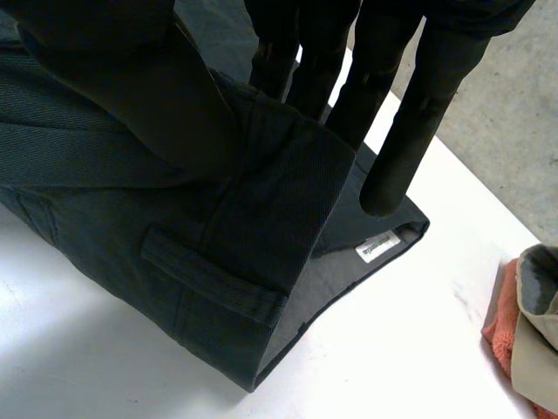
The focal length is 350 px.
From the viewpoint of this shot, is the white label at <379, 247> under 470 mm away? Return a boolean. True
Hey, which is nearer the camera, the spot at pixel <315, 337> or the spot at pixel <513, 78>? The spot at pixel <315, 337>.
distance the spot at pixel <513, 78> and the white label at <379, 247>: 475 mm.
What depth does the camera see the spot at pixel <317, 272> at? 263 mm.
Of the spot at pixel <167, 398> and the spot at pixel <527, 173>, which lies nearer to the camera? The spot at pixel <167, 398>.
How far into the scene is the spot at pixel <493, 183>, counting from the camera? 642 mm.
